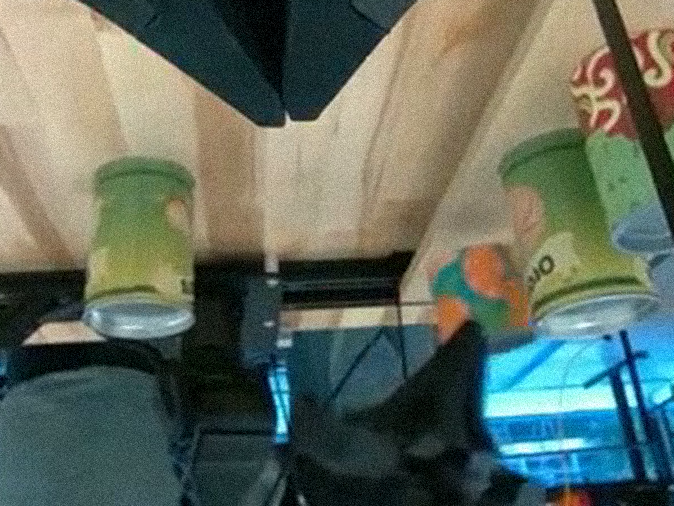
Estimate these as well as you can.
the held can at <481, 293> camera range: 47.2 cm
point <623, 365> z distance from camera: 366.9 cm
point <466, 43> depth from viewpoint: 39.2 cm
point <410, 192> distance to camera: 54.3 cm
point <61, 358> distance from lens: 80.8 cm
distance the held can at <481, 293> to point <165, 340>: 31.3 cm
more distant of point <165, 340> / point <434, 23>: Point <165, 340>
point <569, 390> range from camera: 376.3 cm
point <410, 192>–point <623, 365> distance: 348.0 cm
